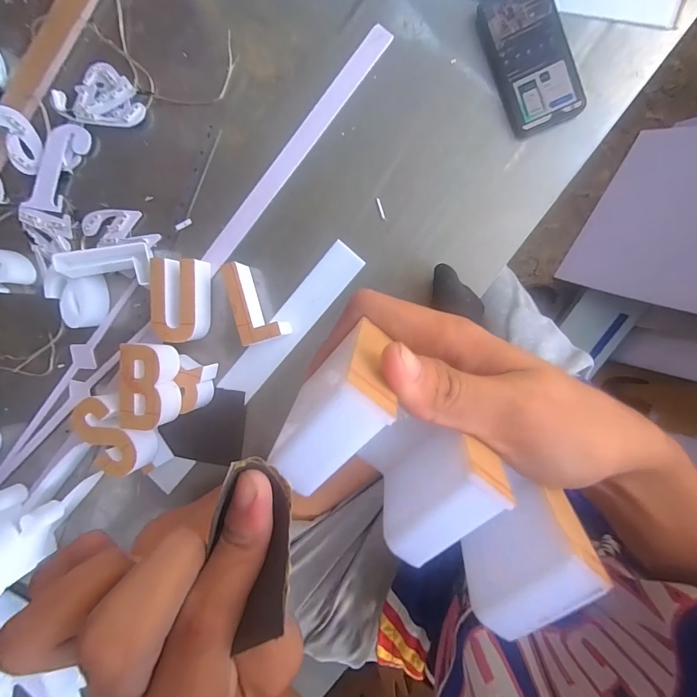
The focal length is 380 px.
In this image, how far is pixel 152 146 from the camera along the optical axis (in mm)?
534

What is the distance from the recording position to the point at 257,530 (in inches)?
4.26

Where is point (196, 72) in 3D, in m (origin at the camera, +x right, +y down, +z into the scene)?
(-0.211, -0.384, 0.520)

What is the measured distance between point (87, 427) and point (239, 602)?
0.50 meters

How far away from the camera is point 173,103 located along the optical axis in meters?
0.53

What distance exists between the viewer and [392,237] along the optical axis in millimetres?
494

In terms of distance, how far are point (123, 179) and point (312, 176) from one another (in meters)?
0.28

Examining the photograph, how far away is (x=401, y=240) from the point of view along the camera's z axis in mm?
491

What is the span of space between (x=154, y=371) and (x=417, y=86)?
486 millimetres

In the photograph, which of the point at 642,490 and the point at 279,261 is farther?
the point at 279,261

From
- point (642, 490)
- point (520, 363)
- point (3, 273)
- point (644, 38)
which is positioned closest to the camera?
point (520, 363)

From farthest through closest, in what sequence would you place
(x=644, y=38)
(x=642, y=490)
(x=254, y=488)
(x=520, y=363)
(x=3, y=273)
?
(x=3, y=273) > (x=644, y=38) > (x=642, y=490) > (x=520, y=363) > (x=254, y=488)

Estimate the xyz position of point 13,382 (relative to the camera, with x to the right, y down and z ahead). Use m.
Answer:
(-0.608, 0.063, 0.681)

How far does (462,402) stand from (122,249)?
0.55 metres

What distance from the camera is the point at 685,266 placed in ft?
3.12

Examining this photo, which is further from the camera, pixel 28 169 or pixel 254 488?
pixel 28 169

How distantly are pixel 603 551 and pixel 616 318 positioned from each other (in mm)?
974

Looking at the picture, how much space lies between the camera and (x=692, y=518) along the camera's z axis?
0.21 metres

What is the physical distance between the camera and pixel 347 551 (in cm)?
45.7

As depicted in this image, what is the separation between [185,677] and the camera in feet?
0.34

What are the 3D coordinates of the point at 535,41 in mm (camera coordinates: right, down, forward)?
(218, -359, 438)

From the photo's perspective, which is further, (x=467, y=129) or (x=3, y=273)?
(x=3, y=273)

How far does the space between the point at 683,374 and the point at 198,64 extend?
119.9 cm
